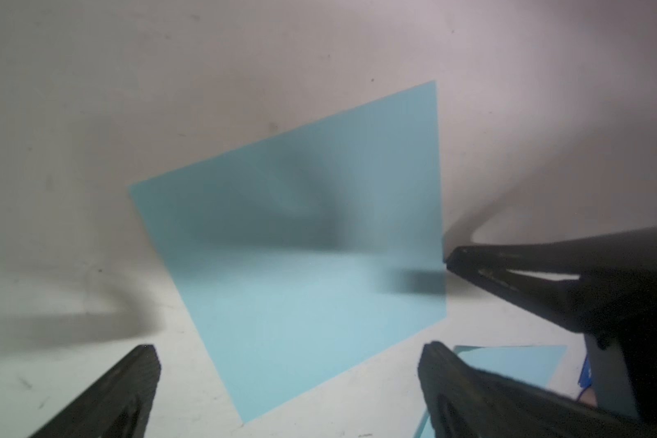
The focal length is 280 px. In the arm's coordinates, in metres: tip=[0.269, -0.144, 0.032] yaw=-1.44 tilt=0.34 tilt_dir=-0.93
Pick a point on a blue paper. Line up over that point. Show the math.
Blue paper: at (296, 229)
Spot straight below the gripper: (272, 305)
Error right in the image: about 0.010 m
Error up in the image: about 0.033 m
Image right, in the arm's axes = (cos(yaw), sin(yaw)) = (cos(-1.44), sin(-1.44)) = (0.130, -0.991)
Image up, in the arm's axes = (-sin(yaw), cos(yaw)) = (0.991, 0.130)
Move = error right * image right + error up * image up = 0.010 * (0.130, -0.991) + 0.033 * (0.991, 0.130) = (0.034, -0.006) m
New position = tip + move = (0.269, -0.144) + (0.034, -0.006) = (0.303, -0.150) m
Distance to move = sqrt(0.034^2 + (-0.006)^2) = 0.035 m
Already lined up (within 0.02 m)? 0.035 >= 0.02, so no
